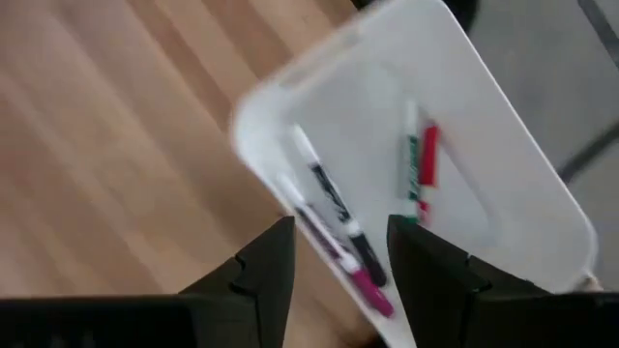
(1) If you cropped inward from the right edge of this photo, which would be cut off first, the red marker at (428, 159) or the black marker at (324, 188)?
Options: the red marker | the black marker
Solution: the red marker
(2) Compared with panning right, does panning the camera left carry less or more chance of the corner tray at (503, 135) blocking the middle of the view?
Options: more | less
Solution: less
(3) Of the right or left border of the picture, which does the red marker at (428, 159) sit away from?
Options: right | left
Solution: left
